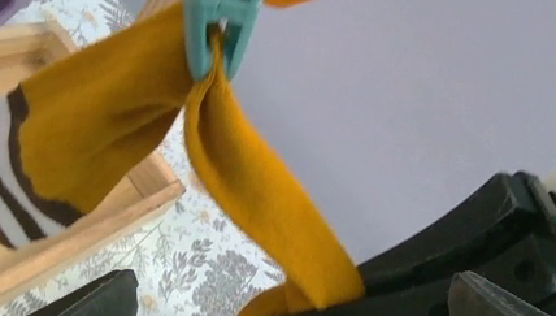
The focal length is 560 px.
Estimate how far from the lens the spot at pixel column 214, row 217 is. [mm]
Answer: roughly 689 millimeters
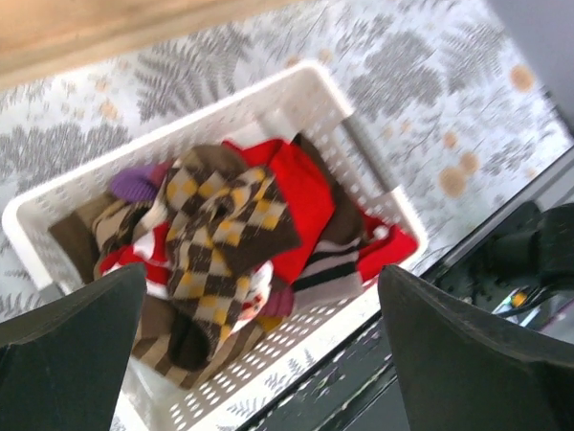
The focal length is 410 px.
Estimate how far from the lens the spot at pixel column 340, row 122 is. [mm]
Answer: roughly 394 millimeters
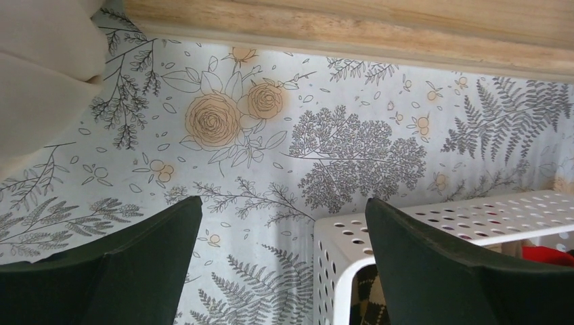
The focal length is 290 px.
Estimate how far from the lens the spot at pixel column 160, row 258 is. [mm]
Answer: roughly 101 millimeters
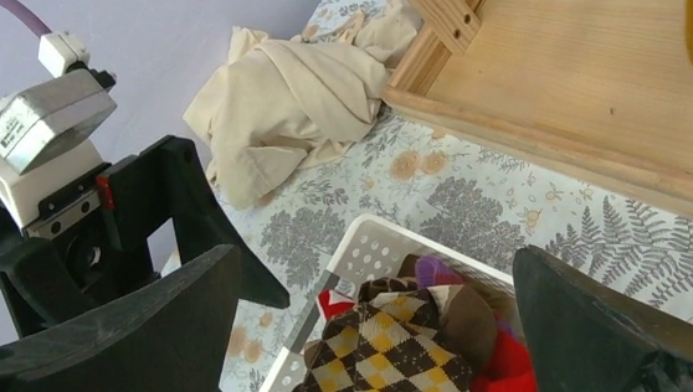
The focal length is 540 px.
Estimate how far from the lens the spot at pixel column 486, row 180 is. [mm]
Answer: roughly 531 millimeters
